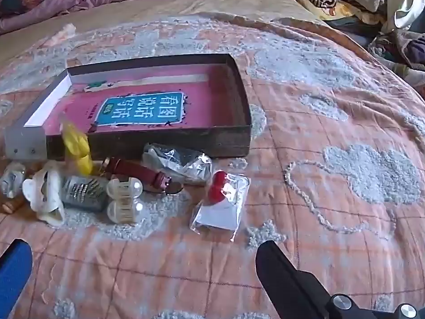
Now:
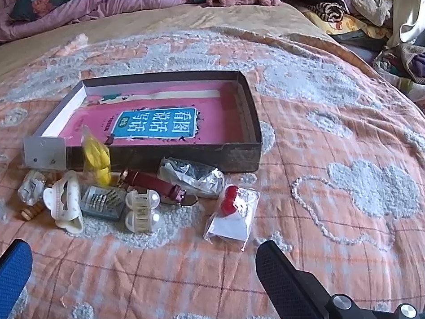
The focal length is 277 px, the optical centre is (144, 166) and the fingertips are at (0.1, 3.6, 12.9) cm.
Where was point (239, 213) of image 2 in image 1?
[228, 200]
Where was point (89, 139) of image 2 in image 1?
[67, 126]
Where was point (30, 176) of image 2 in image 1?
[10, 168]
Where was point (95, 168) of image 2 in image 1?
[75, 156]
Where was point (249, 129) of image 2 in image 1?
[238, 112]
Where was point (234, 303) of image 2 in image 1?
[223, 299]
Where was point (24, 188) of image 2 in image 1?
[3, 179]
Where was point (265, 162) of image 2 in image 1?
[256, 147]
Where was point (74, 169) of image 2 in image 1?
[55, 159]
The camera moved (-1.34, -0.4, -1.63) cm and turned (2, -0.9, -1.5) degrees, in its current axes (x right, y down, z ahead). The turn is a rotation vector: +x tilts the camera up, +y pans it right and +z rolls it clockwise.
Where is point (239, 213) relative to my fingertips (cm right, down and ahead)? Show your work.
Match in image 1: (228, 200)
Lens distortion: small
Without the rotation = (228, 200) rotated by (-2, 0.9, 1.5) degrees = (232, 212)
Disparity in x = 232 − 239 = -7 px, too small to triangulate
Depth by eye ≈ 25.9 cm
Right of the camera ≈ 9.4 cm
Down from the camera ≈ 4.6 cm
From the fingertips = (right, down, depth) − fingertips = (9.4, 4.6, 25.9) − (0.1, 3.6, 12.9) = (9.3, 1.0, 13.0) cm
Between the fingers? no
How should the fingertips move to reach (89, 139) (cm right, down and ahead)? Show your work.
Match in image 1: (67, 126)
Lens distortion: too large to triangulate
Depth by eye ≈ 28.9 cm
Right of the camera = (x − centre x) × depth / focal length = (89 − 144) × 28.9 / 277 = -5.7 cm
Down from the camera = (y − centre y) × depth / focal length = (139 − 166) × 28.9 / 277 = -2.8 cm
From the fingertips = (right, down, depth) − fingertips = (-5.7, -2.8, 28.9) − (0.1, 3.6, 12.9) = (-5.8, -6.4, 16.0) cm
Between the fingers? no
